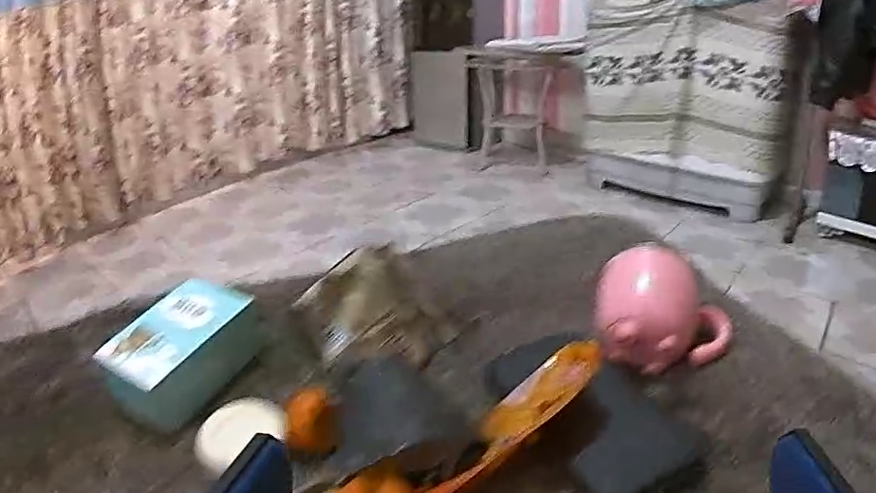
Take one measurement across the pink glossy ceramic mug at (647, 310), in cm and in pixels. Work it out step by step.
True size ~ 9.9 cm
Opposite edges: (610, 259), (688, 366)
Size in the image = sqrt((688 - 610)**2 + (366 - 259)**2) = 132 px
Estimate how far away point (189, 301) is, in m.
0.389
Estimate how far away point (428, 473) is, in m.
0.298
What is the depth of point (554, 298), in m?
0.496
